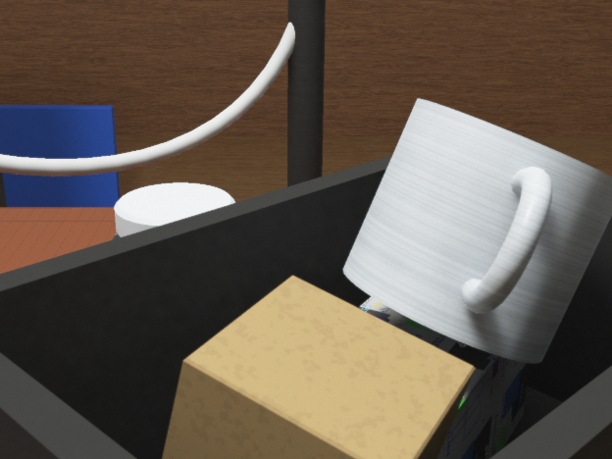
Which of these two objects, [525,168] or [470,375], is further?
[525,168]

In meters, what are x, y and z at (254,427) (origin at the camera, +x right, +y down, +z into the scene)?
(-0.014, 0.052, 0.224)

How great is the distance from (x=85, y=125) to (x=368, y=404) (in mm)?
2617

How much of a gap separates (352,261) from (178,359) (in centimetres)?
8.8

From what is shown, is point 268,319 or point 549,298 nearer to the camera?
point 268,319

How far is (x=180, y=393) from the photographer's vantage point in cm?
23.3

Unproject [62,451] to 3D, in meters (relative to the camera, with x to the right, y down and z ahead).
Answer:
(-0.061, 0.055, 0.211)

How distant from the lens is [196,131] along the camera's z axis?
513mm

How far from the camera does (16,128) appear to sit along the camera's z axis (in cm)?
271.4

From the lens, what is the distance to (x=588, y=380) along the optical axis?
0.430 m

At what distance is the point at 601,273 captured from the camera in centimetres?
41.0

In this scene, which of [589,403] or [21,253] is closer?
[589,403]

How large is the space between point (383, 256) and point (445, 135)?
0.051m

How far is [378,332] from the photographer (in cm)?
26.1

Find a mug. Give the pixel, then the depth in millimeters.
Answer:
[465,225], 307 millimeters

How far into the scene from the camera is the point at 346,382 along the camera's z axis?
236mm

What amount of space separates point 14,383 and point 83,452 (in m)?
0.042

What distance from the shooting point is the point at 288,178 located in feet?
1.836
